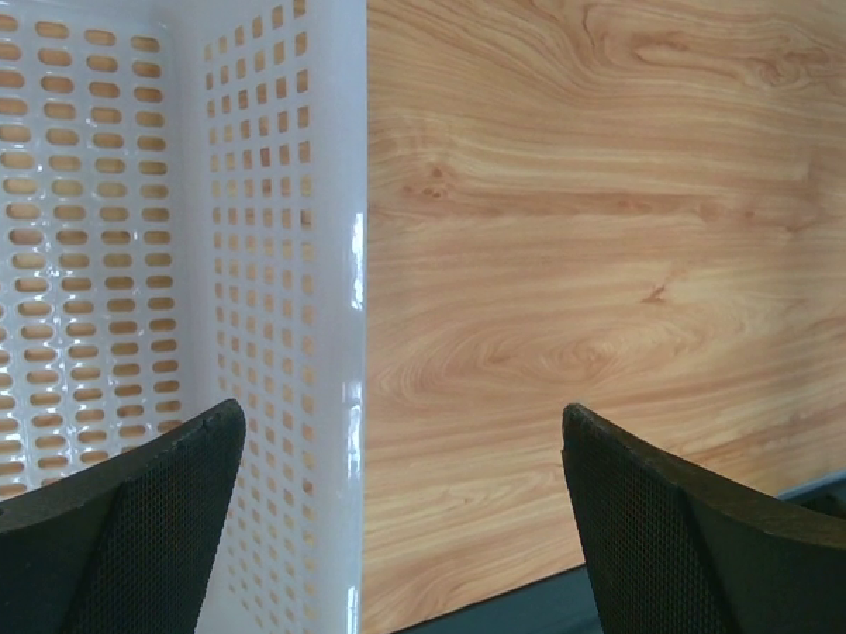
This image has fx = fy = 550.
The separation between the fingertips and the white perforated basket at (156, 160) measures 165 mm.
